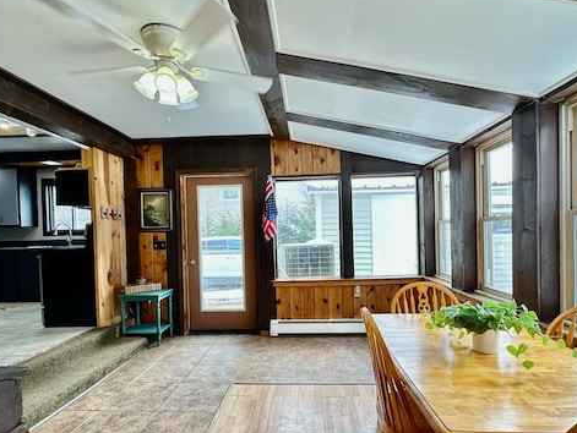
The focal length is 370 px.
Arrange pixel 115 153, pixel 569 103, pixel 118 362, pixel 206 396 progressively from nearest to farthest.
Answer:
1. pixel 569 103
2. pixel 206 396
3. pixel 118 362
4. pixel 115 153

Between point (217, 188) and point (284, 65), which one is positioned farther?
point (217, 188)

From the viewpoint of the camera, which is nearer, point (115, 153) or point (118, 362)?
point (118, 362)

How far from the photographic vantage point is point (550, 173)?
2.31 metres

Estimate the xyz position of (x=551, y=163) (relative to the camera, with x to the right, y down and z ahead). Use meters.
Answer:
(1.66, -0.33, 2.31)

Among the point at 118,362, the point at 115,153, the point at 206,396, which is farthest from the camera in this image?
the point at 115,153

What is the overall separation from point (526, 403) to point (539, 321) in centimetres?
145

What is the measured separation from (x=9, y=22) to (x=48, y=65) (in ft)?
1.82

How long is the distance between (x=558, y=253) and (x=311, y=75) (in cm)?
200

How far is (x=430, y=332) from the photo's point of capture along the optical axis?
6.72ft

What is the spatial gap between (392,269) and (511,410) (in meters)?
3.63

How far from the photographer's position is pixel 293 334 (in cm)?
454

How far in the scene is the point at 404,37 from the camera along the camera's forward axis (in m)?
2.04

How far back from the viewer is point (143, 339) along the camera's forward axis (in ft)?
13.8

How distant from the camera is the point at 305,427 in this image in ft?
7.69

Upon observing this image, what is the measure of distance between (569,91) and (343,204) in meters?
2.78

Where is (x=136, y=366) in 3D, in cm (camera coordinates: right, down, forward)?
(-150, 149, 359)

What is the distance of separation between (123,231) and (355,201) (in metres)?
2.98

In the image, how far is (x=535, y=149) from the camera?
234 cm

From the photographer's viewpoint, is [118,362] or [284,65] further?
[118,362]

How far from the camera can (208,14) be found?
5.79ft

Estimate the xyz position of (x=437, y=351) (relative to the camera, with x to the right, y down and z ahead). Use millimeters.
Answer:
(717, 650, 1708)

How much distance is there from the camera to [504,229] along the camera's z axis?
3.08 metres
